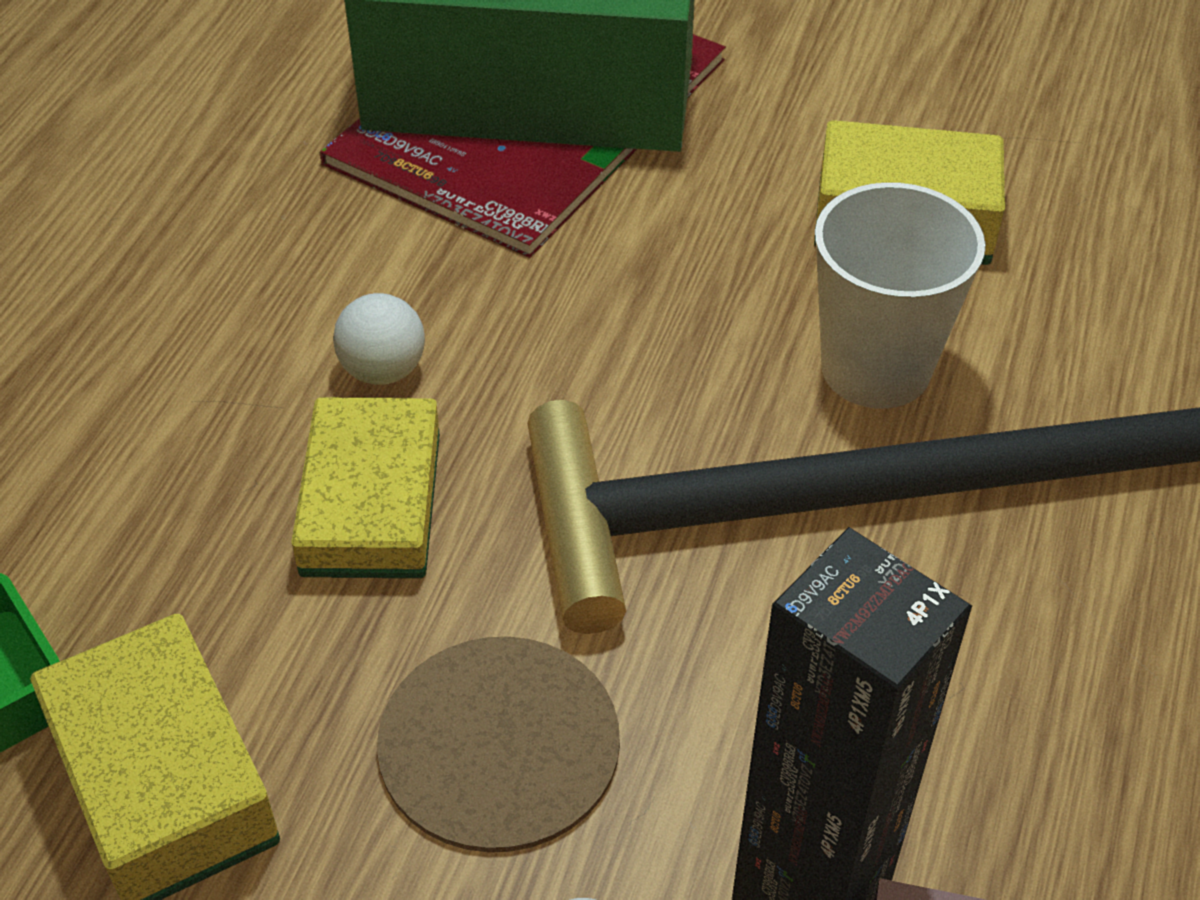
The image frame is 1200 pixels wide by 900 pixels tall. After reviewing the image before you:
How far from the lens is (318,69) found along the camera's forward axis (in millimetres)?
960

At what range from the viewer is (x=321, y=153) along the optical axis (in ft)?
2.95

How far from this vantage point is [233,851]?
2.060ft

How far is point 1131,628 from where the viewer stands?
0.71m

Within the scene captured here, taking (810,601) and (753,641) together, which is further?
(753,641)

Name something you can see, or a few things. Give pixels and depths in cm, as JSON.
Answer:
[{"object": "coaster", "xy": [498, 744], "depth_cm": 66.6}, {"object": "hammer", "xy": [803, 485], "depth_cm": 73.0}]

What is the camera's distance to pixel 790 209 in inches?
34.72

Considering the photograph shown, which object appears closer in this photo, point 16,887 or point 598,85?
point 16,887

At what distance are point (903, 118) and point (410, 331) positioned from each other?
0.33 m

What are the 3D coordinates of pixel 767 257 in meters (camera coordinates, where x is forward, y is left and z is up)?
(0.858, -0.086, 0.099)

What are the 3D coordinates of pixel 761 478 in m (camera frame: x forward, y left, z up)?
(0.729, -0.070, -0.012)

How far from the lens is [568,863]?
0.64 metres

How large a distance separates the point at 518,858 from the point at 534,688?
2.91 inches

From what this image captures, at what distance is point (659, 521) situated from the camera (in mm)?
726

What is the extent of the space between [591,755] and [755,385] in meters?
0.22

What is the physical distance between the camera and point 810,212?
0.88 m

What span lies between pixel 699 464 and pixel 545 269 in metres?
0.15

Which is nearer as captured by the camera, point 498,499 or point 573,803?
point 573,803
